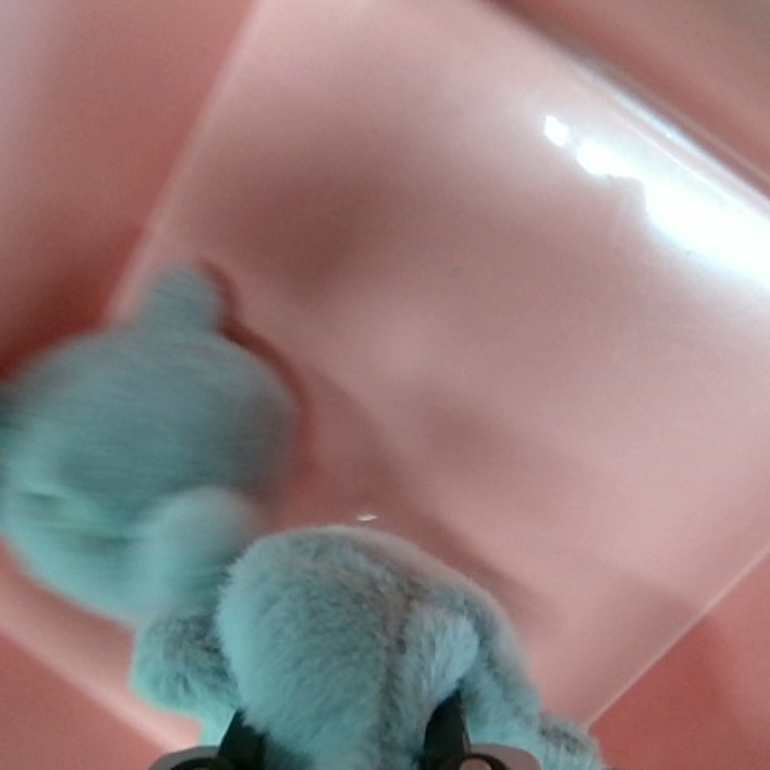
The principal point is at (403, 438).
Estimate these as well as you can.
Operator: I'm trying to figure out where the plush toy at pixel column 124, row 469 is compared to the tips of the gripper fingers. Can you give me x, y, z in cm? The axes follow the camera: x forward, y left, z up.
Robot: (2.9, 6.1, 5.2)
